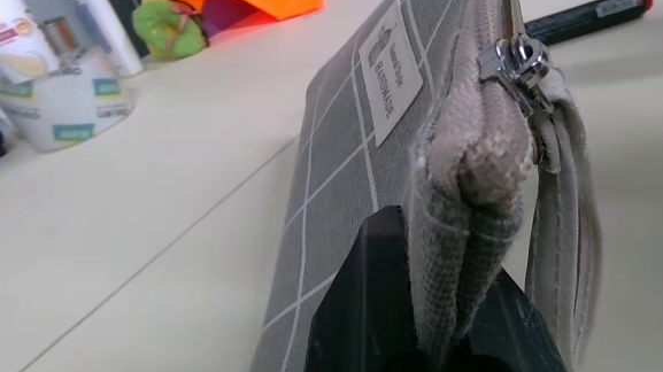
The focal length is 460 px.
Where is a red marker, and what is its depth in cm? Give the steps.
Location: (591, 14)
Edges: (586, 4), (595, 31)
Size in the image = √((595 - 586)² + (31 - 4)²) = 28 px
True size ≈ 1.8 cm
Distance = focal length · true size / size in the image = 460 · 1.8 / 28 = 29.6 cm
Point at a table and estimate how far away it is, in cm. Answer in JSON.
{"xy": [148, 237], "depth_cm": 24.1}
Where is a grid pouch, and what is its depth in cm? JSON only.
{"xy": [356, 169], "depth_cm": 14.7}
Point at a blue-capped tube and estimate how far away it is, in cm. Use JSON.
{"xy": [98, 14], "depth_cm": 50.1}
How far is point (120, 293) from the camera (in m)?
0.208
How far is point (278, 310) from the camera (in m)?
0.151
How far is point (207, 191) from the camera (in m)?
0.263
